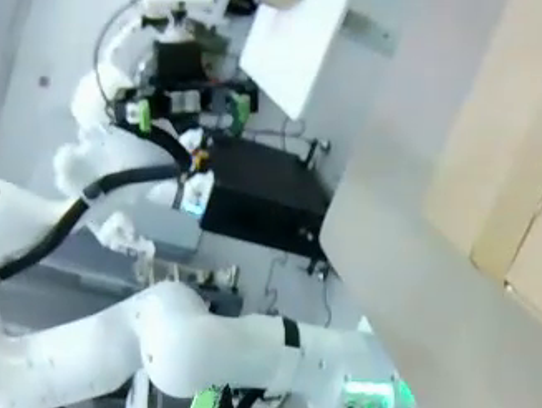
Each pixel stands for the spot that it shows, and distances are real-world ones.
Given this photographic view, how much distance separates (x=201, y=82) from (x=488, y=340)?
396 mm

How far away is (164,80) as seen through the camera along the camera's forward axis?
634 mm

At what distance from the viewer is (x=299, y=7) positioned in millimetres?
1804

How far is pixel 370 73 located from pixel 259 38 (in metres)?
1.23

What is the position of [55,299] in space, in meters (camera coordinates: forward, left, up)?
(4.919, 1.856, -0.773)

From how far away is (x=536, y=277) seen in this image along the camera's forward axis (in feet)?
1.10

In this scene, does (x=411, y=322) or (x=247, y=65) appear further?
(x=247, y=65)

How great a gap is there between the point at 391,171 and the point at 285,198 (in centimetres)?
193.5

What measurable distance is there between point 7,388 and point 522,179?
0.69m

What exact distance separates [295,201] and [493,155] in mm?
2335

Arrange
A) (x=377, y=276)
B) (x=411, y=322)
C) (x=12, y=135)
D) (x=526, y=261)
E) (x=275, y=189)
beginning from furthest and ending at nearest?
(x=12, y=135)
(x=275, y=189)
(x=377, y=276)
(x=411, y=322)
(x=526, y=261)

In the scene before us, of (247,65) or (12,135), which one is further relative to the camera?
(12,135)

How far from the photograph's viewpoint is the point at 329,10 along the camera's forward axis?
153.2 cm

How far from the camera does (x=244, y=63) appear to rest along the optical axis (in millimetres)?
2308

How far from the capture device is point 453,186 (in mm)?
454

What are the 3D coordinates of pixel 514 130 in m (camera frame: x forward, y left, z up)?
(0.399, -0.169, 0.054)

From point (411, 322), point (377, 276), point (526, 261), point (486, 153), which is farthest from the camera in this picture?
point (377, 276)

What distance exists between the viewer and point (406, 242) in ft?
2.33

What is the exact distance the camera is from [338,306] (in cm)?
277.1

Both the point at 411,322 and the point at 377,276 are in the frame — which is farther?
the point at 377,276

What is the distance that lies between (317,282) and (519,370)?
2.62 m

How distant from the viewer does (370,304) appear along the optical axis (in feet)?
2.46

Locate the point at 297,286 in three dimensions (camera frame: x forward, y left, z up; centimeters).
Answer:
(333.3, -14.3, -45.3)
